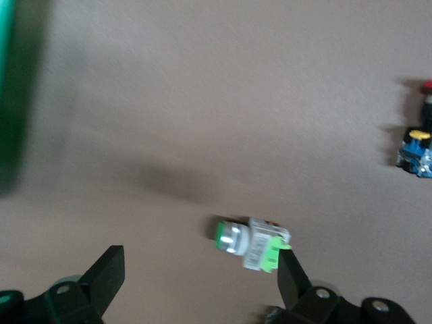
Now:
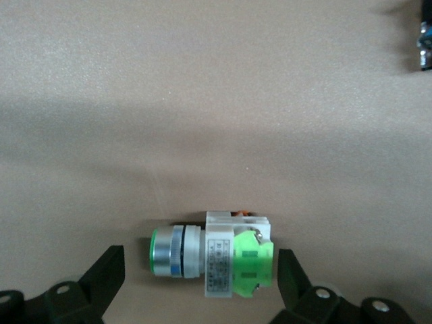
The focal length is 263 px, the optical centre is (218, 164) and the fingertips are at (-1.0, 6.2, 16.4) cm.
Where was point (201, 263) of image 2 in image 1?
[246, 248]
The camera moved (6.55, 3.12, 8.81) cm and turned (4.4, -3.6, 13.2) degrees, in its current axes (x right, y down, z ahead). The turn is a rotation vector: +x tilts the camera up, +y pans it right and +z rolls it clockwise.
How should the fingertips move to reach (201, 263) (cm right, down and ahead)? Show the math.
Same point in image 1: (246, 248)
Lens distortion: small
Without the rotation = (246, 248) rotated by (-4.4, 3.6, -13.2) degrees = (285, 261)
Shift in x = 285 - 201 = 84 px
Pixels from centre = 285 - 218 = 67 px
Depth = (focal length × move right - pixels from centre × move ahead) / shift = (263 × 6.55 - 67 × 8.81) / 84 = (1722.65 - 590.27) / 84 = 1132.38 / 84 = 13.5 cm
Right of the camera = (x - centre x) × depth / focal length = (201 - 218) × 13.5 / 263 = -0.9 cm
Down from the camera = (y - centre y) × depth / focal length = (263 - 164) × 13.5 / 263 = 5.1 cm
Offset = (right, down, depth) - fingertips = (-0.9, 5.1, 13.5) - (-1.0, 6.2, 16.4) = (0.1, -1.1, -2.9) cm
Between the fingers? maybe
